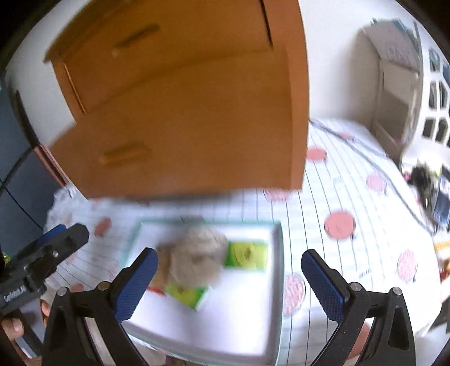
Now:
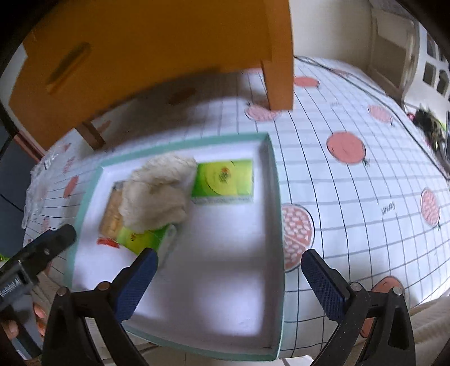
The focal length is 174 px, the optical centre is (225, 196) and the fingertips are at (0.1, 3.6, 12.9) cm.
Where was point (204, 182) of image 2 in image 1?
[234, 257]
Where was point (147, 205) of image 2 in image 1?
[192, 270]
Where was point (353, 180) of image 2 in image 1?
[339, 253]
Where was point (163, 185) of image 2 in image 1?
[204, 257]
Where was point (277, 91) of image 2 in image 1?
[291, 177]
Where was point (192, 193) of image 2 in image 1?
[225, 264]
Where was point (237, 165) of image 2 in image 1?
[257, 247]
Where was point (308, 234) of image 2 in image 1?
[301, 293]
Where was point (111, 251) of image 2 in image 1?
[157, 297]
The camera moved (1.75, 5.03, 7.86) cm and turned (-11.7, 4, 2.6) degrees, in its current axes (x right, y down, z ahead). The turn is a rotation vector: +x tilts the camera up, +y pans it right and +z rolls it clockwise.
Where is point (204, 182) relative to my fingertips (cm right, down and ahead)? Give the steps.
Same point in image 1: (234, 257)
Lens distortion: too large to triangulate
Depth ≈ 18.6 cm
Right of the camera = (x - centre x) * depth / focal length = (204 - 225) * 18.6 / 174 = -2.2 cm
Down from the camera = (y - centre y) * depth / focal length = (182 - 196) * 18.6 / 174 = -1.5 cm
Offset = (right, down, depth) - fingertips = (-2.2, -1.5, 18.6) - (0.1, 3.6, 12.9) = (-2.3, -5.1, 5.7) cm
If I closed now, would that point be between the fingertips? no
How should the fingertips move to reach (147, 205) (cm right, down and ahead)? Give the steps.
Same point in image 1: (192, 270)
Lens distortion: small
Without the rotation = (192, 270) rotated by (11.7, -4, -2.6) degrees = (184, 233)
Disparity in x = 184 - 147 = 37 px
Pixels from centre = 184 - 225 = -41 px
Depth = (focal length * move right - pixels from centre * move ahead) / disparity = (174 * 1.75 - (-41) * 7.86) / 37 = (304.5 - (-322.26)) / 37 = 626.76 / 37 = 16.9 cm
Right of the camera ≈ -8.1 cm
Down from the camera ≈ 0.9 cm
Offset = (right, down, depth) - fingertips = (-8.1, 0.9, 16.9) - (0.1, 3.6, 12.9) = (-8.2, -2.7, 4.0) cm
If I closed now, would that point be between the fingertips? no
